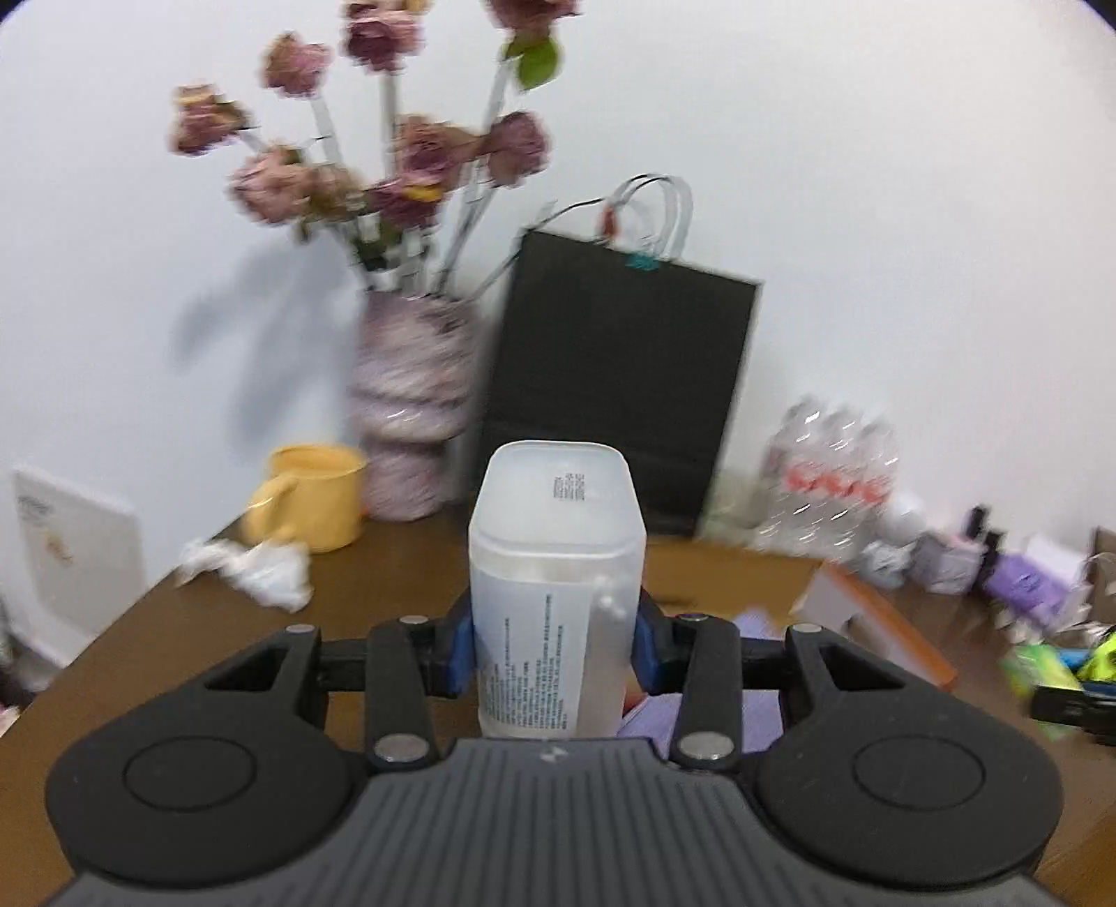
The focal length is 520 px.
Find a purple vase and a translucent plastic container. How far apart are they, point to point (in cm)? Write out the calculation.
Purple vase: pixel (409, 388), depth: about 50.3 cm
Translucent plastic container: pixel (556, 530), depth: about 11.0 cm
Difference across the image: about 17.2 cm
Depth difference = 50.3 - 11.0 = 39.3 cm
Distance = sqrt(difference across the image^2 + depth difference^2) = sqrt(17.2^2 + 39.3^2) = 42.9 cm
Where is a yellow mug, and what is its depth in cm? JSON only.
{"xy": [307, 501], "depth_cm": 43.6}
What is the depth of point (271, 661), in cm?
8.3
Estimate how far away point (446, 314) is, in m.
0.495
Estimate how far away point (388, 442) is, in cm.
53.3
